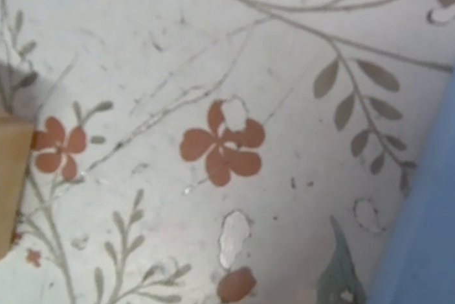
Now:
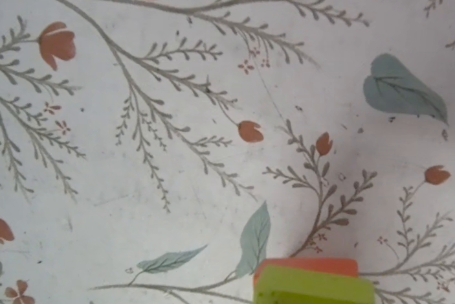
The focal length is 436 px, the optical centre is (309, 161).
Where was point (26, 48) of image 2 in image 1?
out of view
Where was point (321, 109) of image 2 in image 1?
out of view
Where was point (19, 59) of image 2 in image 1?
out of view
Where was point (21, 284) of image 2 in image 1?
out of view
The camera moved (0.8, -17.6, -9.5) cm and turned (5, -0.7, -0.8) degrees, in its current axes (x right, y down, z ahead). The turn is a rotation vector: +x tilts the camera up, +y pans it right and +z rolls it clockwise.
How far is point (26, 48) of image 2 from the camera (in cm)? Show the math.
Same point in image 1: out of view, so can't triangulate
Estimated depth ≈ 16.7 cm
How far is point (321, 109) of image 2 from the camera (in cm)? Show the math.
Same point in image 1: out of view, so can't triangulate
Estimated depth ≈ 15.9 cm
